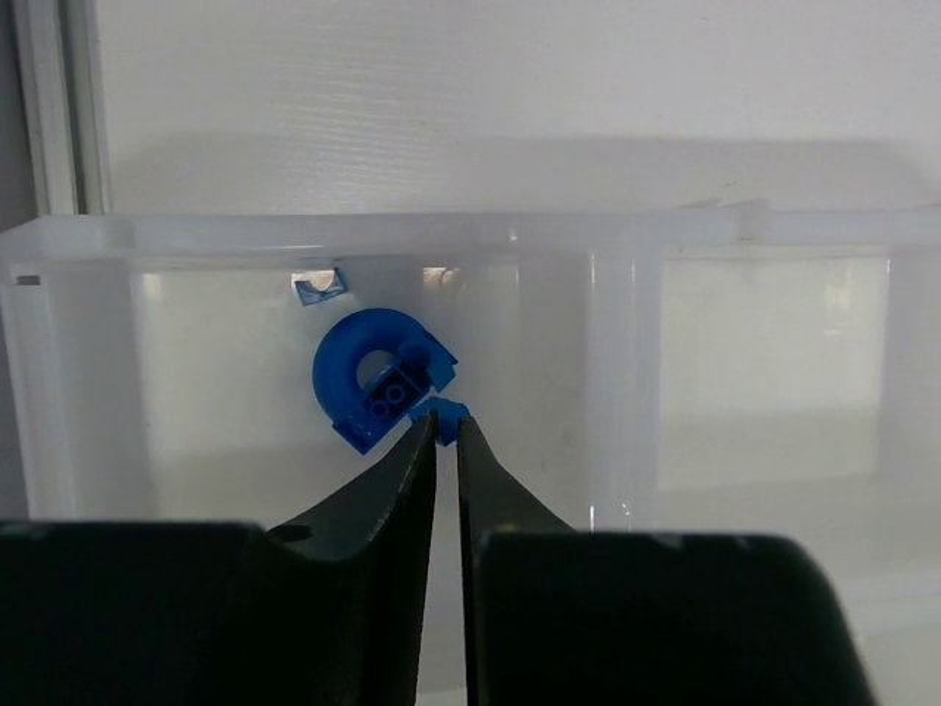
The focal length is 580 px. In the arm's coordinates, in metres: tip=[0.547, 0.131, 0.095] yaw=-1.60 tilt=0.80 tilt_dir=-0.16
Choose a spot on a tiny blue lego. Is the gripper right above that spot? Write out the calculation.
Tiny blue lego: at (363, 412)
Going straight down, the gripper lands at: (432, 391)
Offset right in the picture: about -0.024 m
Offset up in the picture: about -0.007 m
Picture right, in the arm's axes = (cos(yaw), sin(yaw)) = (cos(-1.60), sin(-1.60)) = (-0.029, -1.000)
Picture up, in the arm's axes = (-sin(yaw), cos(yaw)) = (1.000, -0.029)
Move = offset right * picture right + offset up * picture up = -0.024 * (-0.029, -1.000) + (-0.007) * (1.000, -0.029) = (-0.006, 0.024) m
Goal = tip + move = (0.547, 0.131) + (-0.006, 0.024) = (0.541, 0.155) m
Distance to move = sqrt((-0.006)^2 + 0.024^2) = 0.025 m
Lined up (within 0.02 m)? 0.025 >= 0.02, so no
